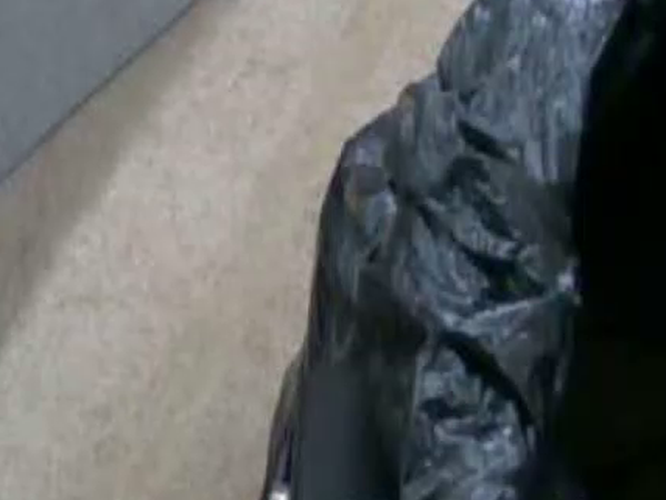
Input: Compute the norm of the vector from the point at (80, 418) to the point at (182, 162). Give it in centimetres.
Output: ~17.8 centimetres
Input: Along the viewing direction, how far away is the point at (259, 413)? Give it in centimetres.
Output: ~48.9 centimetres
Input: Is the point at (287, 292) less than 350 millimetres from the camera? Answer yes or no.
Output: No
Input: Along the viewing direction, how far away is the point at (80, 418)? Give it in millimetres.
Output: ~488 millimetres
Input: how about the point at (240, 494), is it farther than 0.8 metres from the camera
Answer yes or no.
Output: No
